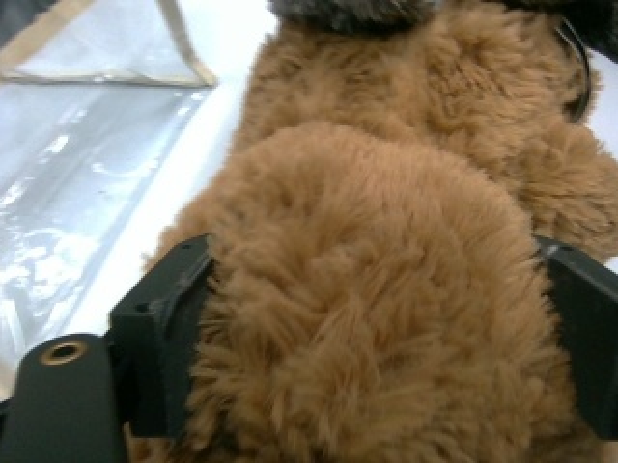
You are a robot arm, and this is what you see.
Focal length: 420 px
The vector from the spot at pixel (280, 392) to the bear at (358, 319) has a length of 19 millimeters.
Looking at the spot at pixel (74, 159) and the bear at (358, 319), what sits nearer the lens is the bear at (358, 319).
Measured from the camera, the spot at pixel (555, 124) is 118 millimeters away.
